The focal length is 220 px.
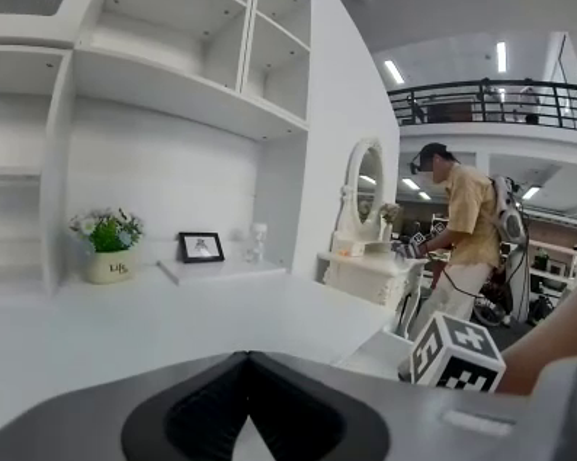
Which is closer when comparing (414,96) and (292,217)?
(292,217)

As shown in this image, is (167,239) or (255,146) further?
(255,146)

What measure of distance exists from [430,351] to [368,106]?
1915 mm

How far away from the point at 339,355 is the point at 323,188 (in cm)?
107.7

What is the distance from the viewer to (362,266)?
1.188 m

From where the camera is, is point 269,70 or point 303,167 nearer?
point 303,167

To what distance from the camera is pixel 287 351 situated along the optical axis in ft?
1.000

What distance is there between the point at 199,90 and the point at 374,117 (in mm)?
1694

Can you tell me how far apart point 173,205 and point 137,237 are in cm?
21.2

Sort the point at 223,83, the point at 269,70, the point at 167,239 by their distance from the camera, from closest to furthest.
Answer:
the point at 223,83, the point at 167,239, the point at 269,70

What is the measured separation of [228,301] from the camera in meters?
0.454

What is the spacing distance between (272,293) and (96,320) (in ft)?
1.324

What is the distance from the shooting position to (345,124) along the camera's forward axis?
4.568ft

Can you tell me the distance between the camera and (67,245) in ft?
1.407

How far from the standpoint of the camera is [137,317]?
0.308 m

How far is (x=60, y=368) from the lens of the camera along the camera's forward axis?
0.144 m

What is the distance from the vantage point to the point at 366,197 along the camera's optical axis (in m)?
1.834

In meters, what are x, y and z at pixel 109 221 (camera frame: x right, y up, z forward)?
(-0.406, 0.027, 0.403)

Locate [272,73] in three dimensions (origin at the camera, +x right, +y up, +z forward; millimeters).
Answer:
(-47, 671, 838)

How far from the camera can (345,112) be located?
4.549ft

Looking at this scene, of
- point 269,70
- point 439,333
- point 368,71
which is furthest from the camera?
point 368,71

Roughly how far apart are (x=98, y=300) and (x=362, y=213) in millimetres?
1845

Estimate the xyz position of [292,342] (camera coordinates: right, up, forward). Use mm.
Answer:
(11, -183, 336)
